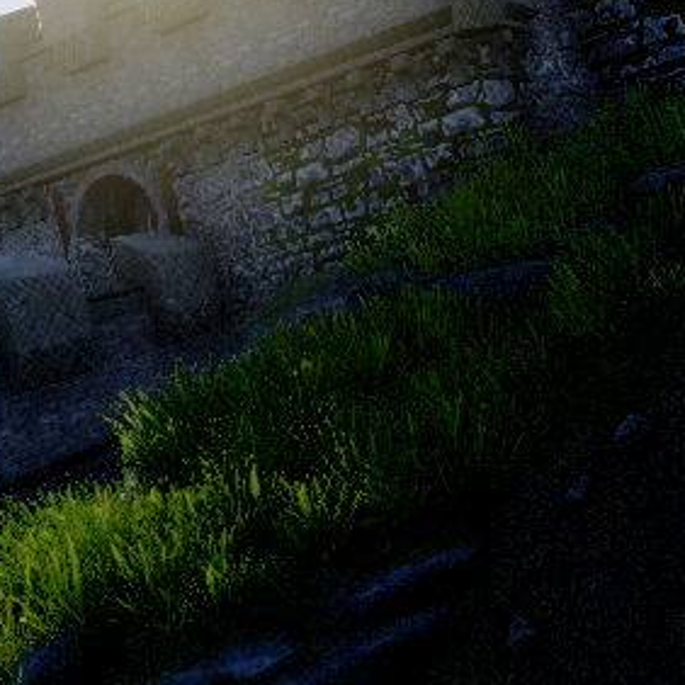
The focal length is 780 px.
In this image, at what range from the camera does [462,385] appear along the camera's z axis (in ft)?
25.8

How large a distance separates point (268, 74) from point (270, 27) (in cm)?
87

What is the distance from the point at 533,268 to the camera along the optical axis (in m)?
9.51

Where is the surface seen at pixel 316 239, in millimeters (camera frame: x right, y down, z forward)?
(-447, -2128, 15706)

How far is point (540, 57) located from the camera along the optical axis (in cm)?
1367

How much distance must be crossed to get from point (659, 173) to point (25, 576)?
7796 mm

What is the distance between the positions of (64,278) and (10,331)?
124 cm

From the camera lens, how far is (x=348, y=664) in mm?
6219

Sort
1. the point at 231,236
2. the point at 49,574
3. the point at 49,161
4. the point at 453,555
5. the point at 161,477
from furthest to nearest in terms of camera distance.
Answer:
the point at 49,161 → the point at 231,236 → the point at 161,477 → the point at 49,574 → the point at 453,555

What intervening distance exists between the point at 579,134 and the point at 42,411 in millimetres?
9962

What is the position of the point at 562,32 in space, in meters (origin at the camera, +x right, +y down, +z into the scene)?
(4.23, -5.99, 13.88)

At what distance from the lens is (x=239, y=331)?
1345 cm

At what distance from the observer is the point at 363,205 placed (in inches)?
585

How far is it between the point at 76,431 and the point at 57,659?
8.30 m

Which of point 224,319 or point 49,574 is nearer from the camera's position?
point 49,574

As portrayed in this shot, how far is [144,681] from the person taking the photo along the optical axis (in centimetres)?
623

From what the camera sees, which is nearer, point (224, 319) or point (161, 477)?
point (161, 477)

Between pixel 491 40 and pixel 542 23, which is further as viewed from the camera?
pixel 542 23

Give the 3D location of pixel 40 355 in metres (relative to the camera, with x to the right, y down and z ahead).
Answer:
(-4.76, 0.08, 13.76)

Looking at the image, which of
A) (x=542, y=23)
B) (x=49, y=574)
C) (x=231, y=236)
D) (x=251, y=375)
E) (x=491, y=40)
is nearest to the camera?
(x=49, y=574)

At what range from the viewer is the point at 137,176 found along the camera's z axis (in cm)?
1812

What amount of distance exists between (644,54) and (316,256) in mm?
7571

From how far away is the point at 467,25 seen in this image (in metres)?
12.2
